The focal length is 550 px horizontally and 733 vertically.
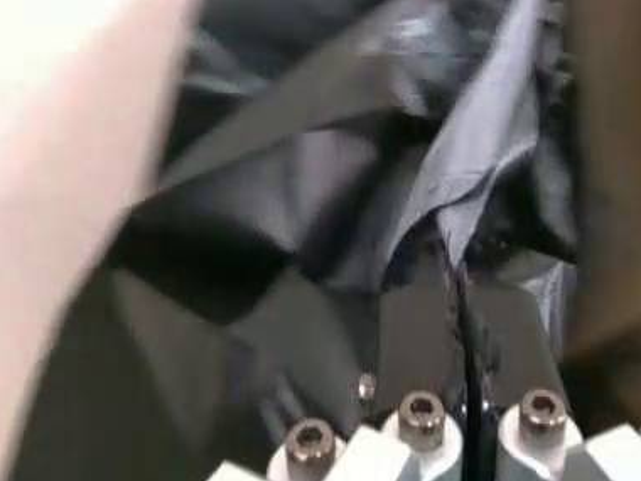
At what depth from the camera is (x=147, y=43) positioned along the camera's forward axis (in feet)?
1.019

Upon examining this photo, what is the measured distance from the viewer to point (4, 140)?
316 millimetres

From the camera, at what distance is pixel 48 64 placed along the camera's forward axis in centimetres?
30.6

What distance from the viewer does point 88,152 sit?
0.328 m

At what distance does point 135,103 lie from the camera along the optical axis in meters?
0.323

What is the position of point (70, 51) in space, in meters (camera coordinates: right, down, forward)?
(-0.127, -0.073, 0.305)

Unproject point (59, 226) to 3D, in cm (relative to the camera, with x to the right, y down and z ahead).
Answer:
(-14.9, -0.5, 34.2)

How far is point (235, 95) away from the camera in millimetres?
276

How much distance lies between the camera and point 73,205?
338 millimetres

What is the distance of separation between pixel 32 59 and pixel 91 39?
30 mm

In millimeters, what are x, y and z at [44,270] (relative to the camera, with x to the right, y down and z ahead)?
(-162, 14, 351)

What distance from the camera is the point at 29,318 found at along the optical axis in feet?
1.187

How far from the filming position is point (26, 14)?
0.965 ft
